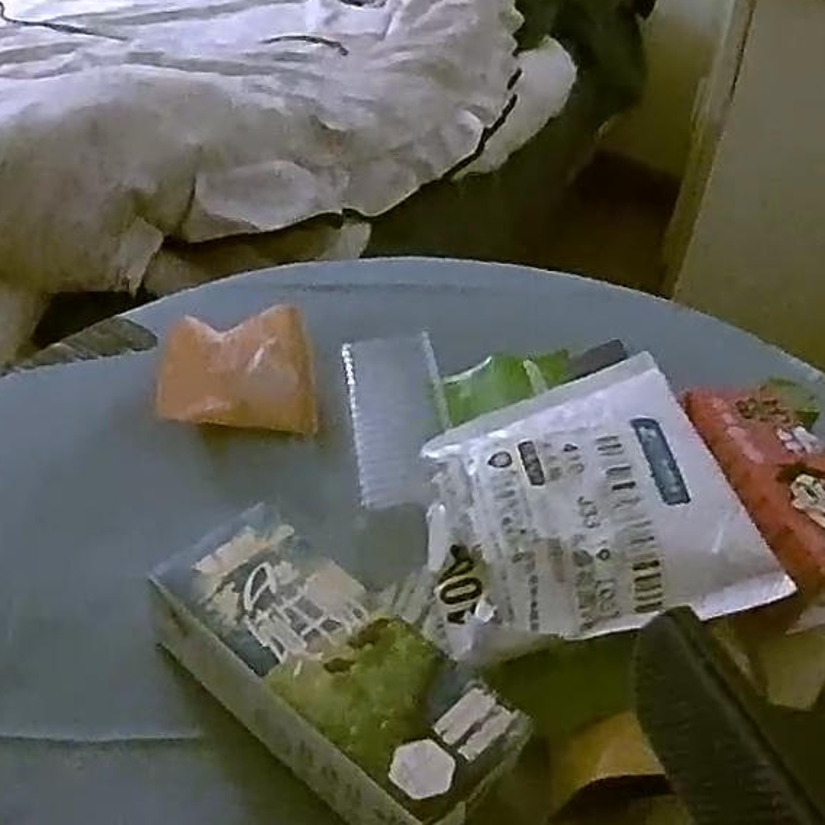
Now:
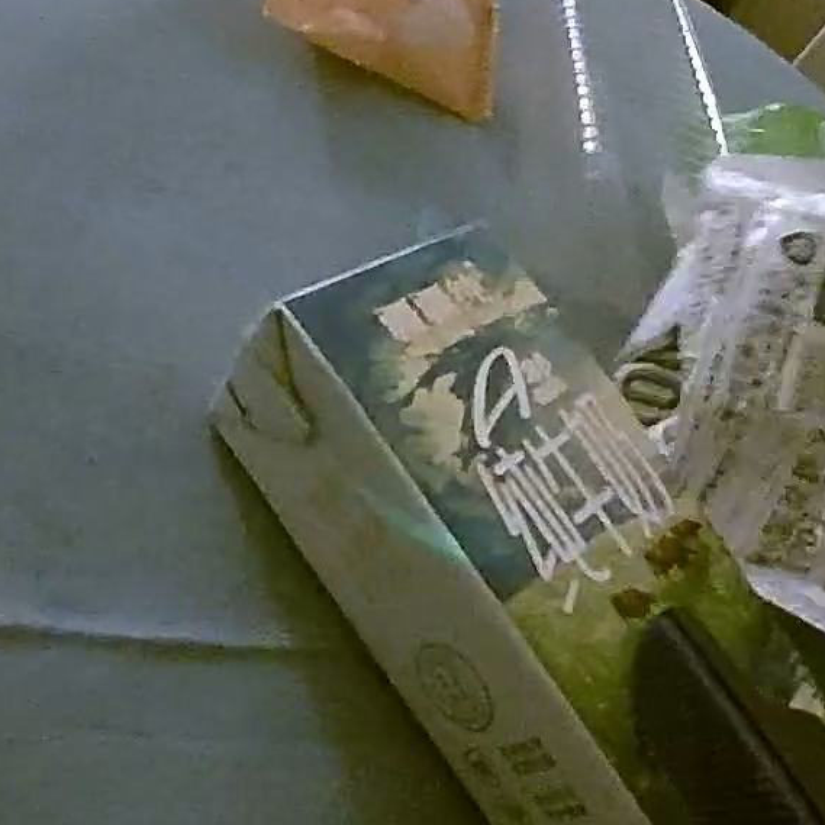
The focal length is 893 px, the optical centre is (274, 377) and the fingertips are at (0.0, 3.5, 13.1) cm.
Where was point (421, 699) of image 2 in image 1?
[271, 745]
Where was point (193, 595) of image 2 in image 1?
[152, 718]
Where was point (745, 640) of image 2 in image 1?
[424, 674]
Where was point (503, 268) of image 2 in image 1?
[269, 524]
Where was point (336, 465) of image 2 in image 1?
[198, 641]
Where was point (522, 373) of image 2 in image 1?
[273, 573]
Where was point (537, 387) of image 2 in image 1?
[281, 578]
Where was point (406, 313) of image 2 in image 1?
[210, 561]
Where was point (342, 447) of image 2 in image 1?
[191, 629]
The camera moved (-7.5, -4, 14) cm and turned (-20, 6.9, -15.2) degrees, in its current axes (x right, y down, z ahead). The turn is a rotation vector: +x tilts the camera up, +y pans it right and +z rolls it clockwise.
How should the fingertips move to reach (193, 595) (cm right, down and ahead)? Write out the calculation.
Match in image 1: (152, 718)
Lens distortion: too large to triangulate
Depth ~ 14.2 cm
Right of the camera = (x - centre x) * depth / focal length = (193 - 274) * 14.2 / 893 = -1.3 cm
Down from the camera = (y - centre y) * depth / focal length = (595 - 377) * 14.2 / 893 = 3.5 cm
From the fingertips = (right, down, depth) - fingertips = (-1.3, 3.5, 14.2) - (0.0, 3.5, 13.1) = (-1.3, 0.0, 1.1) cm
Would closing now pinch that exact spot? maybe
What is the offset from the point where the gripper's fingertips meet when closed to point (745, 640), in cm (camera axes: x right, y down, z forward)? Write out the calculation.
Match in image 1: (424, 674)
Lens distortion: too large to triangulate
Depth ~ 12.4 cm
Right of the camera ~ 7.5 cm
Down from the camera ~ 4.2 cm
From the fingertips = (right, down, depth) - fingertips = (7.5, 4.2, 12.4) - (0.0, 3.5, 13.1) = (7.5, 0.7, -0.7) cm
Would closing now pinch that exact spot? no
